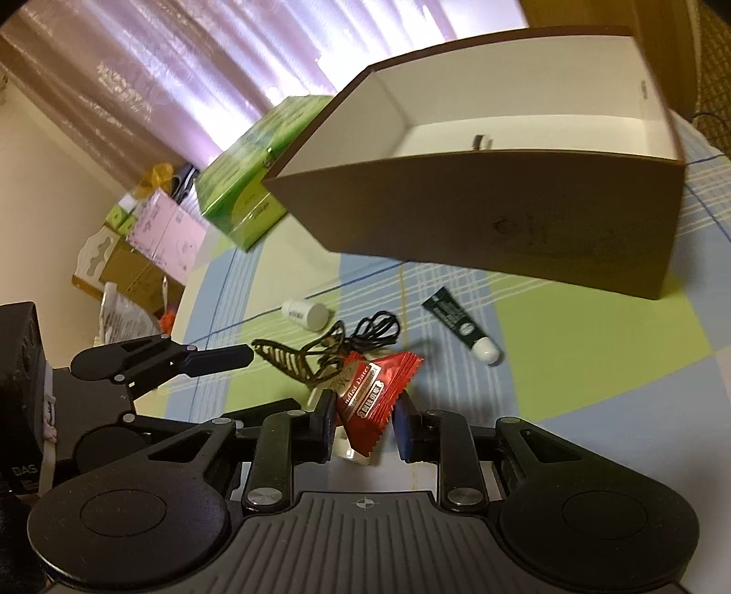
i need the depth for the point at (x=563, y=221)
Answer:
0.171 meters.
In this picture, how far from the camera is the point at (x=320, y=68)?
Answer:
1.178 meters.
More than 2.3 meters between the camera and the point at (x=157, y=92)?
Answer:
No.
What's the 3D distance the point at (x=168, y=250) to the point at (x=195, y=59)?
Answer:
0.854 meters.
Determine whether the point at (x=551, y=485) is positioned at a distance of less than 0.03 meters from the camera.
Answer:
No.
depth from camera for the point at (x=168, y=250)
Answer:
1.145 meters.
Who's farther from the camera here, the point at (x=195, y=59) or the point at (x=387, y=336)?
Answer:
The point at (x=195, y=59).
